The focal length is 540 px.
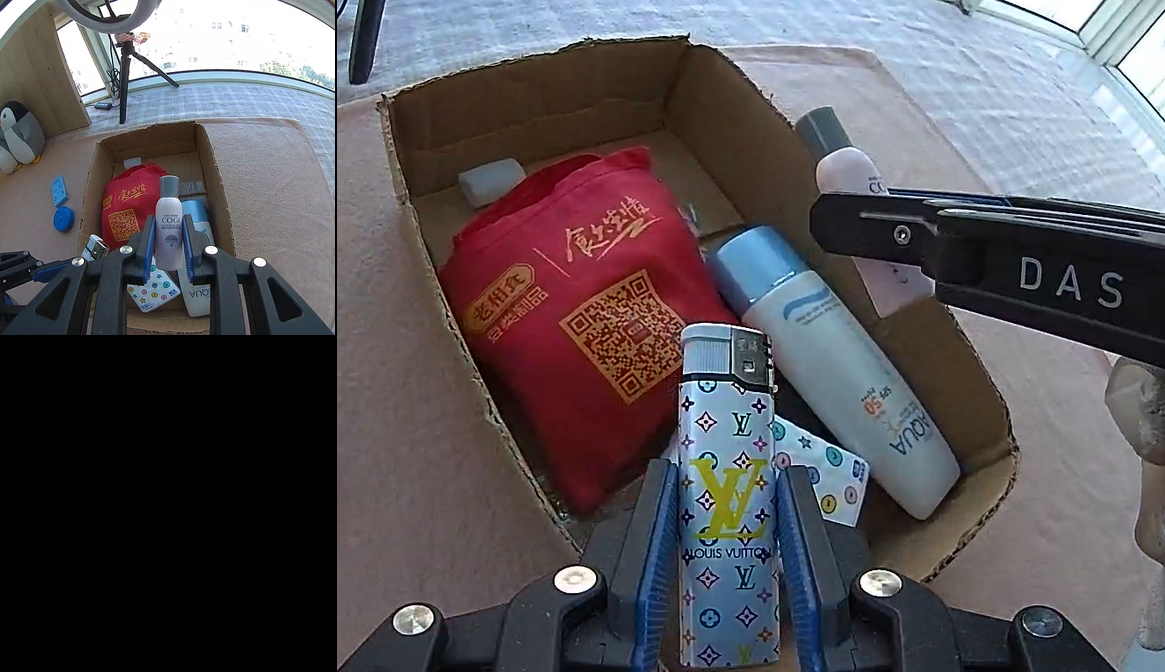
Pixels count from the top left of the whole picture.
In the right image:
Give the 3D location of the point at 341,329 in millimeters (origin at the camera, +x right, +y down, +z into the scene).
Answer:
(-171, -3, 179)

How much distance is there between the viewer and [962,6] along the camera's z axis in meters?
0.72

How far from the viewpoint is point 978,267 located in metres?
0.09

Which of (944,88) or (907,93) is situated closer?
(907,93)

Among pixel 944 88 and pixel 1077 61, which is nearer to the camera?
pixel 944 88

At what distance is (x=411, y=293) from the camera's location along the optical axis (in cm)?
19.9

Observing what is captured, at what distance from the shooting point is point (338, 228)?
0.647 ft

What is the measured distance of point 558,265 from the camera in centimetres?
17.6

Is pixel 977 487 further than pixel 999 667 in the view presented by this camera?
Yes

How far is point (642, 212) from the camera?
19.5 cm

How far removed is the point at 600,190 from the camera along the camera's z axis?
0.20 m

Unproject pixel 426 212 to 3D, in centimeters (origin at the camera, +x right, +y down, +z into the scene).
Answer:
(-14.9, -5.8, 21.3)

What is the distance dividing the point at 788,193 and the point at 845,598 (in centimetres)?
20.8

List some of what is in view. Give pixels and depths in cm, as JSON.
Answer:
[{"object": "patterned lighter", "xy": [729, 510], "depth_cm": 11.2}, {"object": "red bag", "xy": [583, 308], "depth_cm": 17.0}]

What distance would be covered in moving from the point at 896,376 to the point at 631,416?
0.374 feet

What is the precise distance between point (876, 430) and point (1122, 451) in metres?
0.26

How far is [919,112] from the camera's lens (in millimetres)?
432

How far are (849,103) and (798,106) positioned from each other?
0.182 ft
